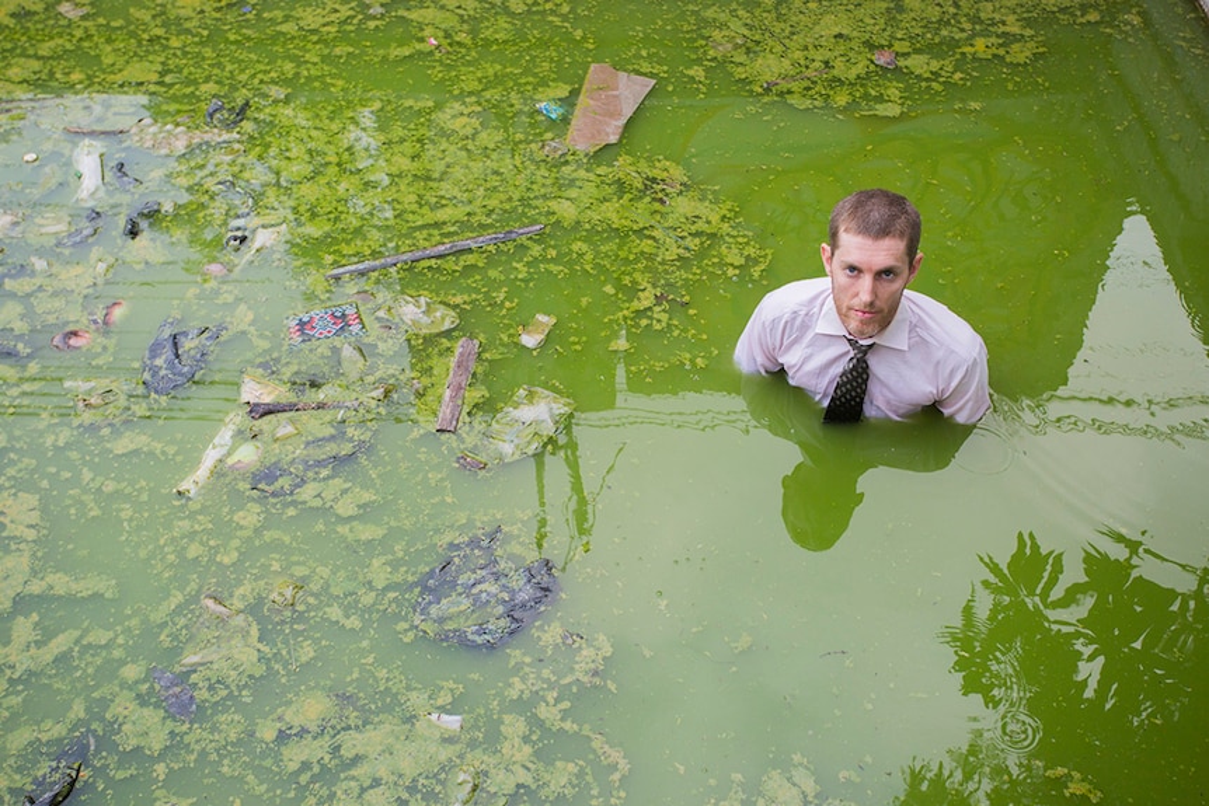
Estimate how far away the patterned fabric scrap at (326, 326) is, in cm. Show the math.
Endpoints: (288, 332), (362, 318)
Physical span ~ 25.1 cm
Apparent span = sqrt((362 - 288)**2 + (332 - 318)**2) = 75 px
Focal length ~ 960 px
Depth = focal length * physical span / apparent span = 960 * 25.1 / 75 = 321.3 cm
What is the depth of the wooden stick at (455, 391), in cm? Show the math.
Endpoints: (470, 338), (443, 432)
Physical span ~ 31.0 cm
Apparent span = sqrt((470 - 443)**2 + (432 - 338)**2) = 98 px
Depth = focal length * physical span / apparent span = 960 * 31.0 / 98 = 303.7 cm
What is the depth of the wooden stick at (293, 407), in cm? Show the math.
Endpoints: (246, 410), (357, 408)
Physical span ~ 34.2 cm
Apparent span = sqrt((357 - 246)**2 + (410 - 408)**2) = 111 px
Depth = focal length * physical span / apparent span = 960 * 34.2 / 111 = 295.8 cm
